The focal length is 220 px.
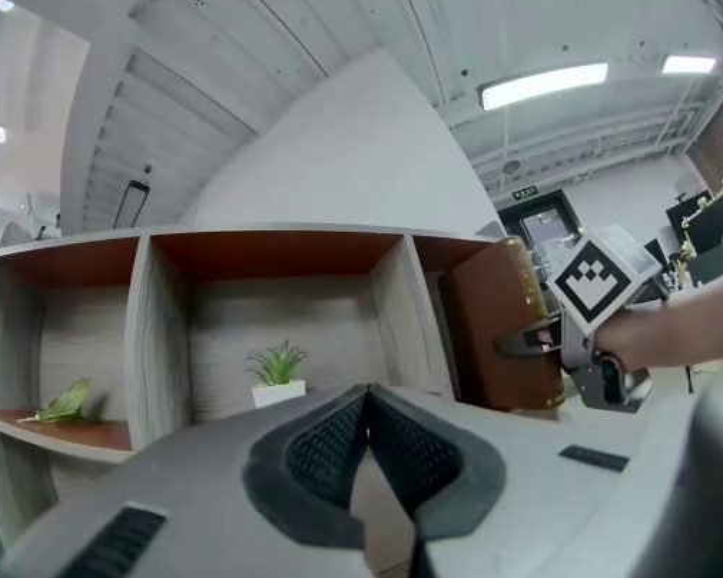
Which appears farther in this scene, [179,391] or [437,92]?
[437,92]

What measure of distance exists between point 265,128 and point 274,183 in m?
0.664

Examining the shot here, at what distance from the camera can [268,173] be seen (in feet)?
3.636

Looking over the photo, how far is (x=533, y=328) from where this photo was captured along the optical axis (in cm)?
19.9

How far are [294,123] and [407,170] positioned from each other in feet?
3.201

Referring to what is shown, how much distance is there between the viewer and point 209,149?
1.450m

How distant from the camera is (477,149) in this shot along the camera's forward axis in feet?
6.332

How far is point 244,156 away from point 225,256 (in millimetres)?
1653

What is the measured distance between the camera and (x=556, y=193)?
2.405 meters

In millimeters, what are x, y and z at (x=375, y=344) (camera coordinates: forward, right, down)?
(353, 24, 92)

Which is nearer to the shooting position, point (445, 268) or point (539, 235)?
point (445, 268)

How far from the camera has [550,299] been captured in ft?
7.742

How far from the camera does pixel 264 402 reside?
179 mm

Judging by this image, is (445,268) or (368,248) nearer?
(368,248)

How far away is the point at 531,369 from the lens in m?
0.215

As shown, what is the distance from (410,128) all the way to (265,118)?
3.960 ft

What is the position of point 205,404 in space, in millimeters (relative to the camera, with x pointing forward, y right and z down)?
(244, -216, 162)

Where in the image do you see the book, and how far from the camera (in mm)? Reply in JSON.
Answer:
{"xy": [503, 324], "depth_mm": 256}
